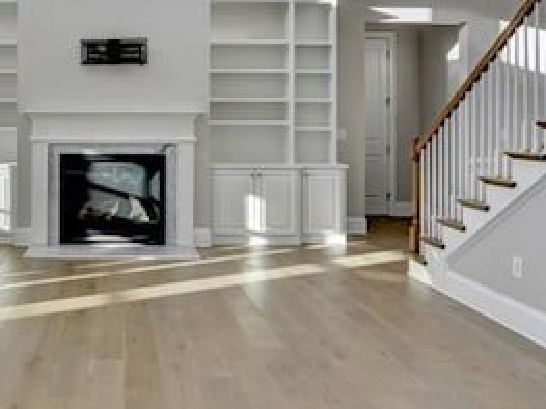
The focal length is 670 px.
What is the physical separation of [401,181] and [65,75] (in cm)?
487

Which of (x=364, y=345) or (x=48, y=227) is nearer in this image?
(x=364, y=345)

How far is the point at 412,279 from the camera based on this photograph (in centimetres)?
567

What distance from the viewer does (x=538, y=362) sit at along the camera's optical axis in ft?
12.7

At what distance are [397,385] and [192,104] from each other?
3.78 meters

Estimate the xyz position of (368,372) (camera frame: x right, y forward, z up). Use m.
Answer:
(0.43, 3.55, -0.79)

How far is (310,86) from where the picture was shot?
725 centimetres

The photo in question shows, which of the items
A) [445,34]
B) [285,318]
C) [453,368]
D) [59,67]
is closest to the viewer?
[453,368]

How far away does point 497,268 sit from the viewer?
465 cm

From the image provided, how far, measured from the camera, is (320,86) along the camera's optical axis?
23.8 ft

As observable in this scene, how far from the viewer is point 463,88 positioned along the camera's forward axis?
5151mm

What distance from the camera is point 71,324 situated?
3.99m

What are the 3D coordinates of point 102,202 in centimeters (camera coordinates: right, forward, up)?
(-167, 643, 1)

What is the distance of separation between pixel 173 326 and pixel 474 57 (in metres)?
5.26

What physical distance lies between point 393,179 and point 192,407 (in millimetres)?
6711

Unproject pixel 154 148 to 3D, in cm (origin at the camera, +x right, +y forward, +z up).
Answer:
(-115, 638, 54)

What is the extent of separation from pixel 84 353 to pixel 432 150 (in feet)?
11.0

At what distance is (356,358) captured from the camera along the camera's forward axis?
12.3 feet

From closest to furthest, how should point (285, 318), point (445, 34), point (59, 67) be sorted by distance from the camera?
1. point (285, 318)
2. point (59, 67)
3. point (445, 34)

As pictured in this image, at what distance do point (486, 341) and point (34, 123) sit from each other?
4.23 m

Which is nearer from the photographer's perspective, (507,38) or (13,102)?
(507,38)

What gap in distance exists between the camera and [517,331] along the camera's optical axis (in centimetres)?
435

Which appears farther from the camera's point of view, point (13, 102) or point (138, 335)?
point (13, 102)
